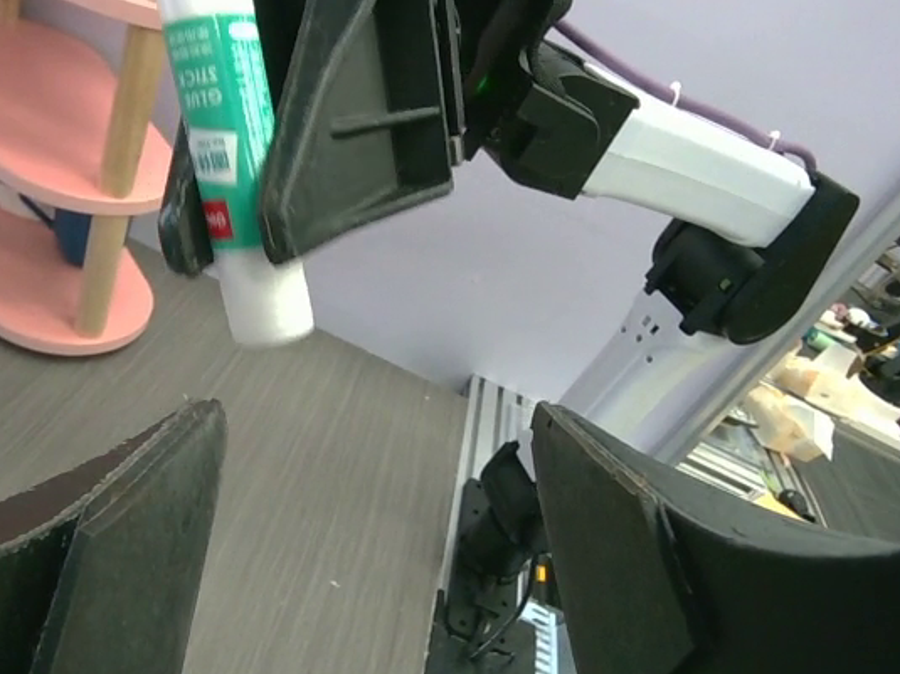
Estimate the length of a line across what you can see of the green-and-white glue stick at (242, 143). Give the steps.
Physical span ≈ 1.7 cm
Edge pixels: (191, 154), (271, 138)
Span in the image = sqrt((271 - 191)^2 + (154 - 138)^2) = 82 px
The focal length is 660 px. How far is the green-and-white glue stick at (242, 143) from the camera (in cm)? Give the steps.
Distance = focal length * physical span / span in the image = 660 * 1.7 / 82 = 13.7 cm
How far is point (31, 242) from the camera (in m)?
0.735
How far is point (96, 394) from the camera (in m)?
0.647
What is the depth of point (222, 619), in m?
0.525
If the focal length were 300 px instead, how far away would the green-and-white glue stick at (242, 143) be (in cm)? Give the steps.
Distance = focal length * physical span / span in the image = 300 * 1.7 / 82 = 6.2 cm
